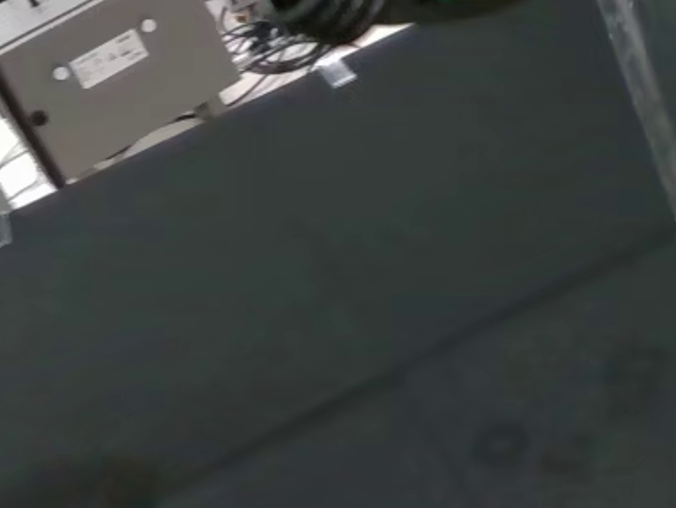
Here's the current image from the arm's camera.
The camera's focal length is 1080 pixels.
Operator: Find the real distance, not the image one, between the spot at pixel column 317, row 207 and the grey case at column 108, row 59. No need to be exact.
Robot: They're about 1.48 m apart.
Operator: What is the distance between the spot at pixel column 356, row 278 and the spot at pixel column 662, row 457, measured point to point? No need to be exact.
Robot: That's roughly 0.22 m.
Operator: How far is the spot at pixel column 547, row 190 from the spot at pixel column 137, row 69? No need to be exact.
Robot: It comes to 1.59 m.
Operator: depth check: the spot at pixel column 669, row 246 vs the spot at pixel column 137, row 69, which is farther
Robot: The spot at pixel column 137, row 69 is further away.
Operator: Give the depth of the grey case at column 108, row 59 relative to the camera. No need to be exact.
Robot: The camera is 2.07 m from the grey case at column 108, row 59.
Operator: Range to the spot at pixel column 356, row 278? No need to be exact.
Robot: Somewhere near 0.62 m.
